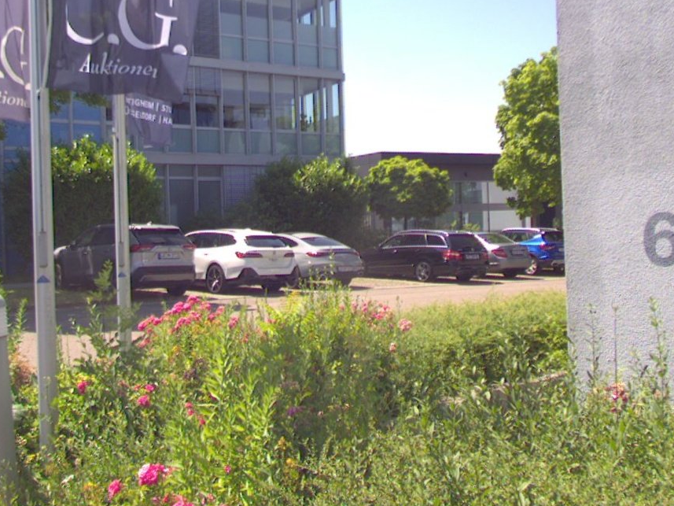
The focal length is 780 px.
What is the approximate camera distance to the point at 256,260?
59.2 ft

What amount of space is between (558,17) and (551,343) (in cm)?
456

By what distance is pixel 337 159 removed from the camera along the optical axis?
108 feet

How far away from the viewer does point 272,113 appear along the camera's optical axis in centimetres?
3112

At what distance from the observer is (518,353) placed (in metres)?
9.71

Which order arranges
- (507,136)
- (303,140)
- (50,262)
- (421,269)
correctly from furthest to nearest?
(507,136)
(303,140)
(421,269)
(50,262)

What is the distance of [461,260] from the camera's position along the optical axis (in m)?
22.4

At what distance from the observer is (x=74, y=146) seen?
22.2 metres

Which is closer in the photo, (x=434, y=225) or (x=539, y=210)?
(x=434, y=225)

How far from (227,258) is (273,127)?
13968mm

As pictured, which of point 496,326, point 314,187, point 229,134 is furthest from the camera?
point 229,134

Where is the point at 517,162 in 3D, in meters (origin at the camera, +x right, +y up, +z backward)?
(8.08, 4.00, -35.93)

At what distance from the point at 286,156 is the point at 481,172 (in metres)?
25.5

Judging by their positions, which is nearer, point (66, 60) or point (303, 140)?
point (66, 60)

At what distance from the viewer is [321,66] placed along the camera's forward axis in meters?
32.5

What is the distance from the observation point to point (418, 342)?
873 centimetres

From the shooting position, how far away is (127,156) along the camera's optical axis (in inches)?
262

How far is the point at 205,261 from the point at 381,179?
1827 centimetres

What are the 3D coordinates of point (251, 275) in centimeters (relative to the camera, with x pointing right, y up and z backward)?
(-198, -49, -1787)

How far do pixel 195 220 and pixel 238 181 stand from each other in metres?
2.38

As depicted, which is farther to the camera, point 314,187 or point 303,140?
point 303,140

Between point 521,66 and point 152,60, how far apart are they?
32099 mm

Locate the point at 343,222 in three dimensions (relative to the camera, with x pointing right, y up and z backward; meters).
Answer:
(0.18, 1.08, -27.94)
